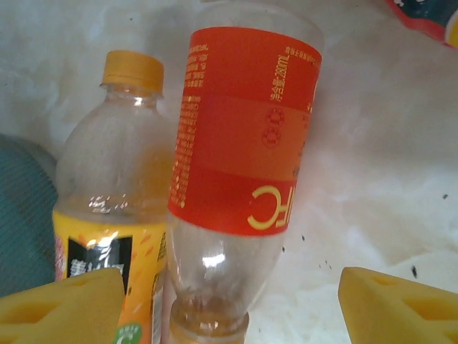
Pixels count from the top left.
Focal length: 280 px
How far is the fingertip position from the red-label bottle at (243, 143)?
around 1.9 in

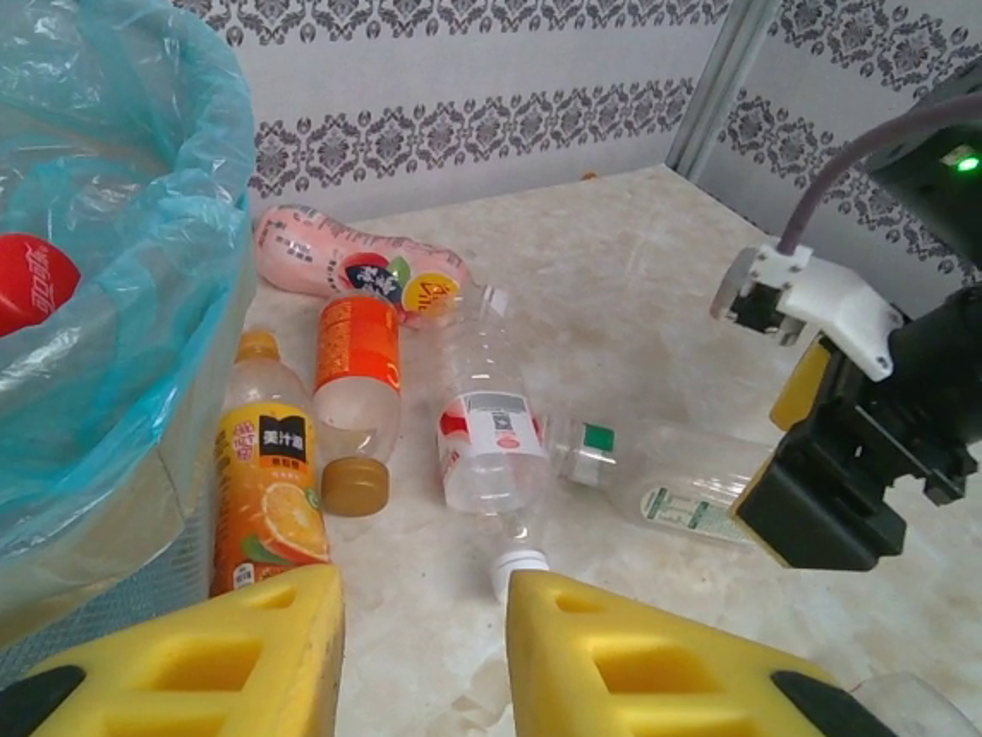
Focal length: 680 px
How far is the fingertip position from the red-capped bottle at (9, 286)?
around 5.5 in

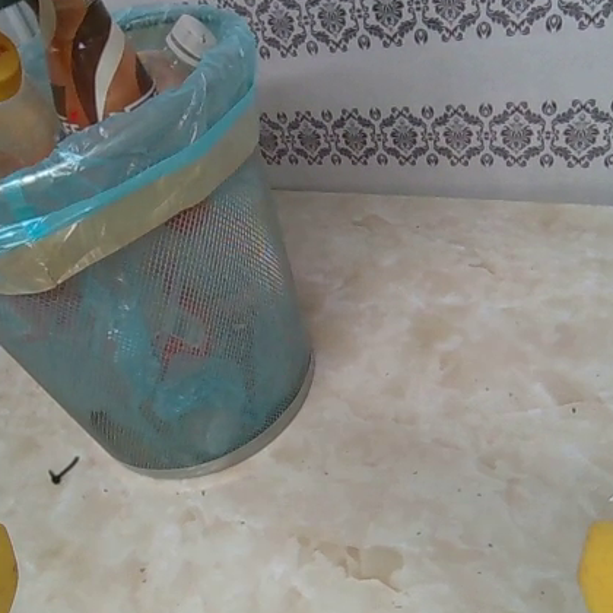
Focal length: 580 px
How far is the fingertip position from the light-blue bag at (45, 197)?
around 9.1 in

